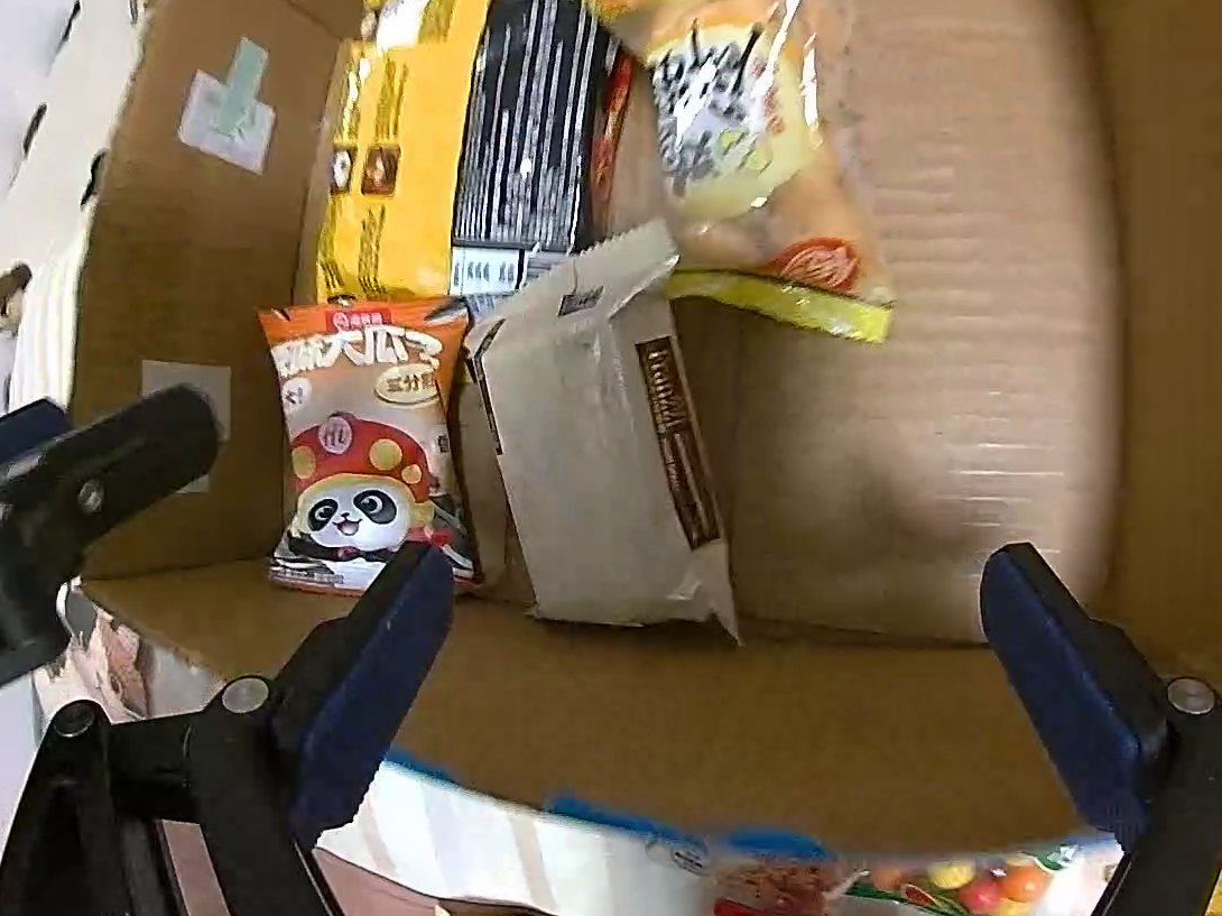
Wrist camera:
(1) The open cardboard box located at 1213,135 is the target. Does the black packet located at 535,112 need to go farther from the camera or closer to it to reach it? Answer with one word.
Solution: Closer.
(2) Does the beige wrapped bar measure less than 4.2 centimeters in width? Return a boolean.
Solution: False
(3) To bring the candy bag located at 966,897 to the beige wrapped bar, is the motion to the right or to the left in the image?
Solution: Left.
